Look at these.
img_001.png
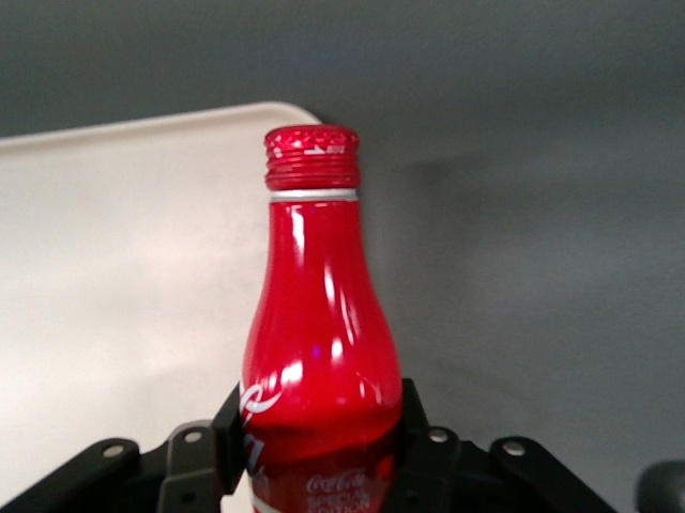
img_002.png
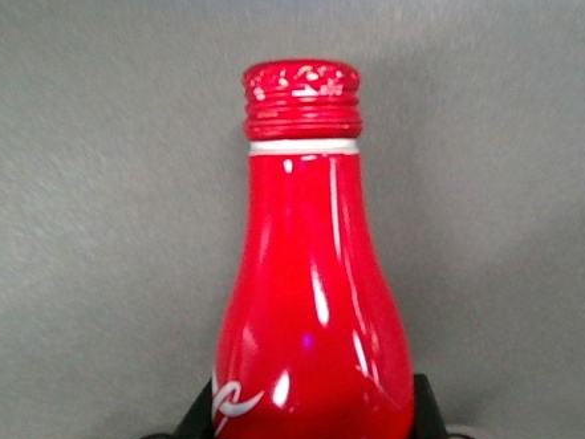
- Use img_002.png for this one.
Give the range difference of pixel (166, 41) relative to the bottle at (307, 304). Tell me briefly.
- 1.7 inches.
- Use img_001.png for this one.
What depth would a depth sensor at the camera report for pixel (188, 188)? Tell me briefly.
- Somewhere near 8.9 inches.
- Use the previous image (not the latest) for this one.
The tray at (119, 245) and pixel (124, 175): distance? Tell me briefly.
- approx 1.5 inches
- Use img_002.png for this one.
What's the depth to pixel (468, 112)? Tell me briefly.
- Around 5.9 inches.
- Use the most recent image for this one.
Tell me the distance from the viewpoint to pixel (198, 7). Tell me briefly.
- 6.0 inches from the camera.
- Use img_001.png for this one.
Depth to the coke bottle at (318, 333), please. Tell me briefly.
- Maybe 4.4 inches.
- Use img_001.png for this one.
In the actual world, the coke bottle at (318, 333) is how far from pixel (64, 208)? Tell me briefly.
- It comes to 7.7 inches.
